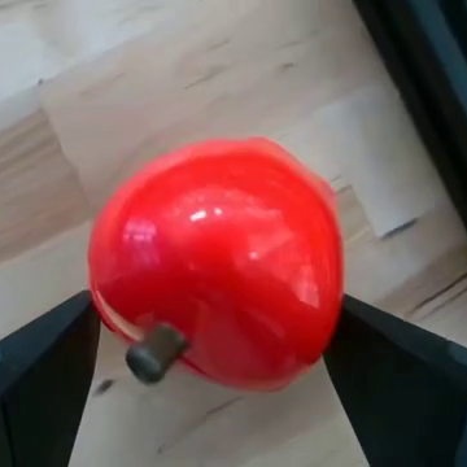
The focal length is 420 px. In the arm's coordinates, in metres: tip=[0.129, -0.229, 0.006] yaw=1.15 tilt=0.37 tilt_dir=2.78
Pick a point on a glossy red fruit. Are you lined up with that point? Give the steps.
Glossy red fruit: at (218, 263)
Where the gripper would land: (213, 308)
Gap right in the picture ≈ -0.001 m
Gap up in the picture ≈ 0.013 m
Picture right, in the arm's axes = (cos(yaw), sin(yaw)) = (cos(1.15), sin(1.15)) = (0.408, 0.913)
Picture up, in the arm's axes = (-sin(yaw), cos(yaw)) = (-0.913, 0.408)
Move = gap right × picture right + gap up × picture up = -0.001 × (0.408, 0.913) + 0.013 × (-0.913, 0.408) = (-0.012, 0.004) m
Target = tip + move = (0.129, -0.229) + (-0.012, 0.004) = (0.117, -0.225) m
Length of the move = √((-0.012)² + 0.004²) = 0.013 m
Lined up (within 0.02 m)? 0.013 < 0.02, so yes
